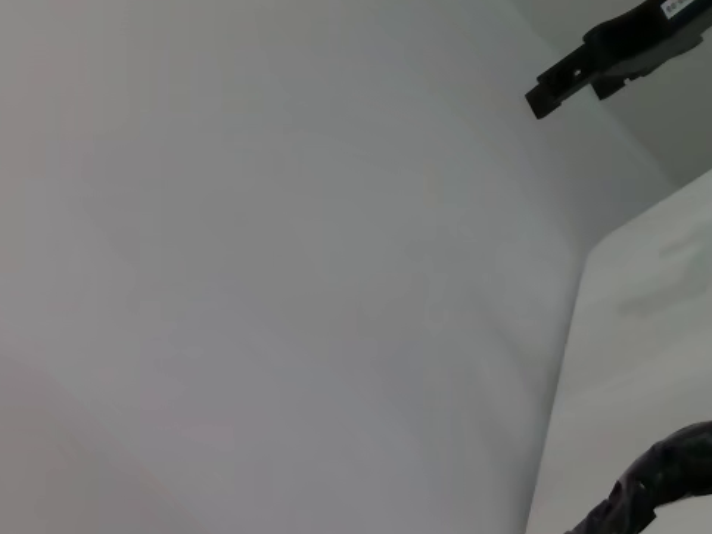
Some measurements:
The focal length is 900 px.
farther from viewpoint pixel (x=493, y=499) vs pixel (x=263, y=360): pixel (x=493, y=499)
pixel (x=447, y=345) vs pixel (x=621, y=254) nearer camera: pixel (x=447, y=345)
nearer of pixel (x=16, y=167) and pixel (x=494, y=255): pixel (x=16, y=167)
